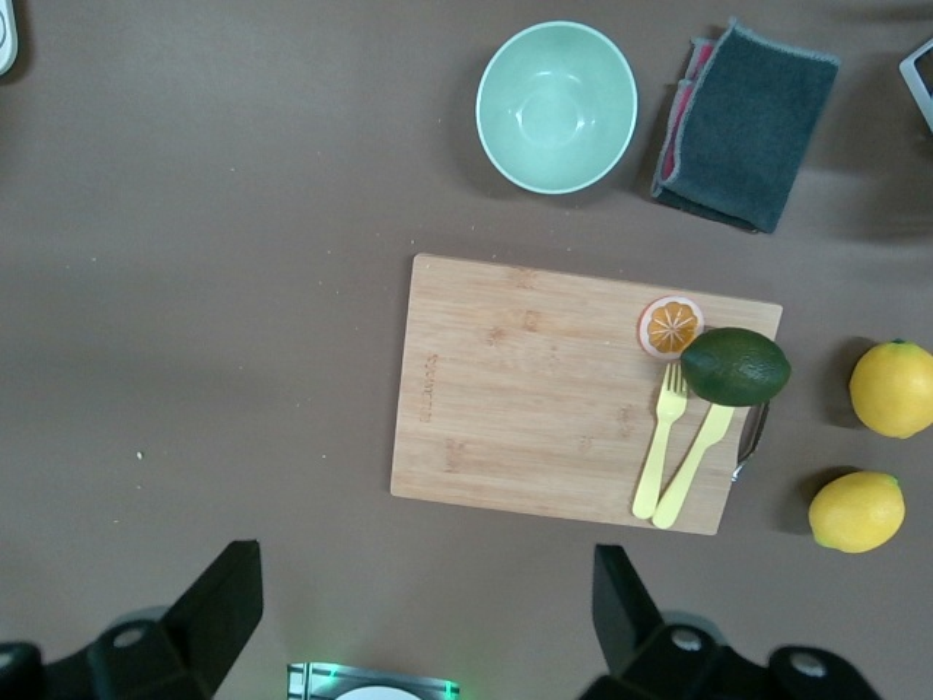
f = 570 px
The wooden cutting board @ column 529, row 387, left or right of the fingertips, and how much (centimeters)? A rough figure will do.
7 cm to the right
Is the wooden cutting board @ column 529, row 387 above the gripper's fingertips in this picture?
Yes
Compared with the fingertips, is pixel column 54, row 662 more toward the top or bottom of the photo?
Bottom
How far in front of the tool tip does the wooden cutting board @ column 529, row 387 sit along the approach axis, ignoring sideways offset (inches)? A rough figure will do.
Around 14 in
